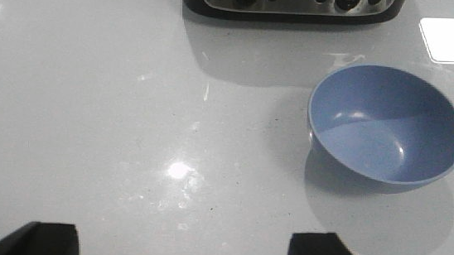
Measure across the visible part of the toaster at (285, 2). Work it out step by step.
Actual size ≈ 25.4 cm
Edges: (185, 2), (403, 2)
Size in pixels = 403 - 185 = 218 px
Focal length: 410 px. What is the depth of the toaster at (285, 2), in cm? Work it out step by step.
Depth = focal length · actual size / size in pixels = 410 · 25.4 / 218 = 47.8 cm
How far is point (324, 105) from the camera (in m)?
0.408
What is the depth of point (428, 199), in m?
0.384
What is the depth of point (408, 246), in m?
0.359
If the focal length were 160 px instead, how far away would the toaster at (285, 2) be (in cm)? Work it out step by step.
Depth = focal length · actual size / size in pixels = 160 · 25.4 / 218 = 18.6 cm
